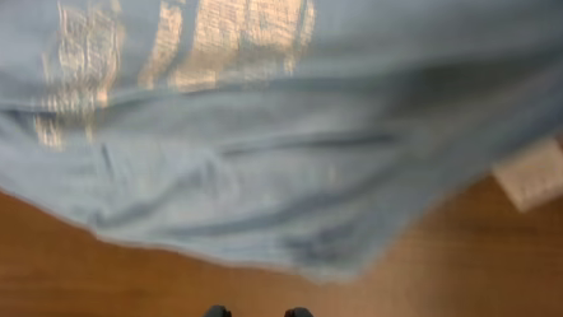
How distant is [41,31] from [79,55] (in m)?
0.028

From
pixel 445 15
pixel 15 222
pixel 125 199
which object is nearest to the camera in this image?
pixel 445 15

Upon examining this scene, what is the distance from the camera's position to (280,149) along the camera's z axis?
0.221 metres

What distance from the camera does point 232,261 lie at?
10.34 inches

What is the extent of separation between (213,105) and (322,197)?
0.078 m

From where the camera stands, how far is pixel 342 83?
0.649ft

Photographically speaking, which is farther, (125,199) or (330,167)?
(125,199)

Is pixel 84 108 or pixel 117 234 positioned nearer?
pixel 84 108

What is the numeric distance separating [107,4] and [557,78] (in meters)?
0.214

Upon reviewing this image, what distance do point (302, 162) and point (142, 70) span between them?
0.338ft

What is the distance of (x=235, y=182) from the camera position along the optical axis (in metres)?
0.239

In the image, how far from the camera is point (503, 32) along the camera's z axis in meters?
0.171

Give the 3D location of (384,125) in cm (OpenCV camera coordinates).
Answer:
(4.8, -1.5, 20.0)

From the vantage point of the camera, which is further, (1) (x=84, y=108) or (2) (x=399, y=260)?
(1) (x=84, y=108)

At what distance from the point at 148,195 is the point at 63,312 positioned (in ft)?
0.588

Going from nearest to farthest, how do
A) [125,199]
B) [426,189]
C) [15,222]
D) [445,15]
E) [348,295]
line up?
[445,15] < [426,189] < [348,295] < [125,199] < [15,222]

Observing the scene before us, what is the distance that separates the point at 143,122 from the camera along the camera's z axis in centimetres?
24.2

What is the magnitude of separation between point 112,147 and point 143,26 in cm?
8.2

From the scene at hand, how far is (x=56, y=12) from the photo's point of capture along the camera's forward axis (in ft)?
0.754

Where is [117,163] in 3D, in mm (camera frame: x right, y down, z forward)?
(-106, 3, 261)

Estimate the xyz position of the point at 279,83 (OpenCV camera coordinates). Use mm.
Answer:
(-1, -37, 208)

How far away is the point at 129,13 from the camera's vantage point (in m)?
0.217

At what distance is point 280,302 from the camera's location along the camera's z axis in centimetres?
26.5
